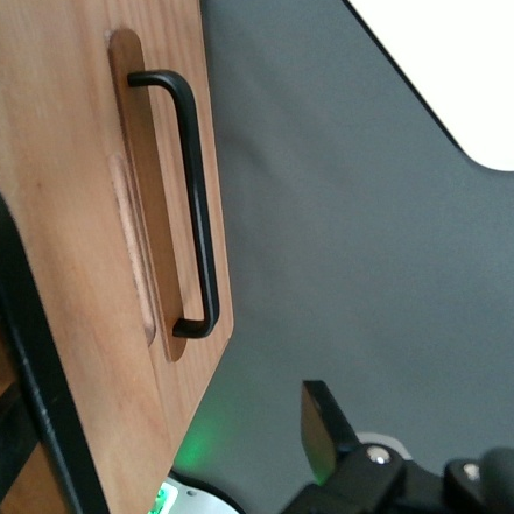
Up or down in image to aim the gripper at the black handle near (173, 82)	up
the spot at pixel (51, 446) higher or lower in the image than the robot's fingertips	lower
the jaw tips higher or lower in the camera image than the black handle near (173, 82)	lower
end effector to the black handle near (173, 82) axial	3.6 in
